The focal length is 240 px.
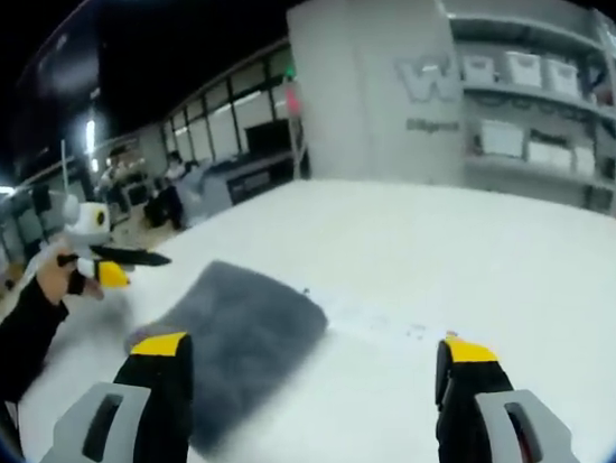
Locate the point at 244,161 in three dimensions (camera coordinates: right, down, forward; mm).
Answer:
(-684, -753, 2435)

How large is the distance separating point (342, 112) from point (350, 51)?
29.07 inches

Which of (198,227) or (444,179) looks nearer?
(198,227)

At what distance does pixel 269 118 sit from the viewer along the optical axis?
11.820 ft

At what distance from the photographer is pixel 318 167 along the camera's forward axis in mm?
2798

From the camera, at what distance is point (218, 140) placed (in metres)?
4.422

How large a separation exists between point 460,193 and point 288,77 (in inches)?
134.62

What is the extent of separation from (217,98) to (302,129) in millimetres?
2608

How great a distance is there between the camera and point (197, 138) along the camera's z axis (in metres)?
4.723

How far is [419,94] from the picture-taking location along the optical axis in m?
1.832

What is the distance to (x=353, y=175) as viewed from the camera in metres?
2.628

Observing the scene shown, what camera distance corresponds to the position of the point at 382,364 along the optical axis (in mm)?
207

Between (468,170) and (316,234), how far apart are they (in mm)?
2168

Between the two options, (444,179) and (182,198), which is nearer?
(444,179)

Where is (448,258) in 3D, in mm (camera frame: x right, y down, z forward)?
(236, 45, 347)

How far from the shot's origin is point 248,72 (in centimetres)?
338.8

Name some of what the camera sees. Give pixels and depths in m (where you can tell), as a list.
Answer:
- dark sleeve (1, 346)
- table (473, 256): 0.333 m
- towel (232, 341): 0.209 m

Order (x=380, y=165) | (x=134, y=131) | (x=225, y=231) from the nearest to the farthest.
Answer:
(x=225, y=231)
(x=380, y=165)
(x=134, y=131)
